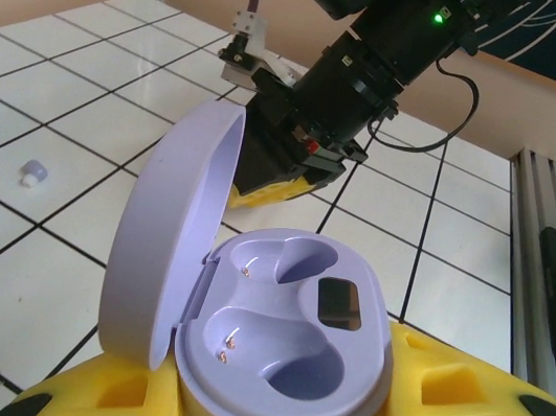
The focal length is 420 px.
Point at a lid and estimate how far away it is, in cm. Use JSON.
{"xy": [172, 215], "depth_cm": 5.9}
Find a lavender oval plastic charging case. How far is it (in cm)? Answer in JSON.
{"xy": [272, 318], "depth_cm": 7.9}
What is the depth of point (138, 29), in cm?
64.2
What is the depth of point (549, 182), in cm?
60.9
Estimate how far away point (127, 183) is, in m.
0.396
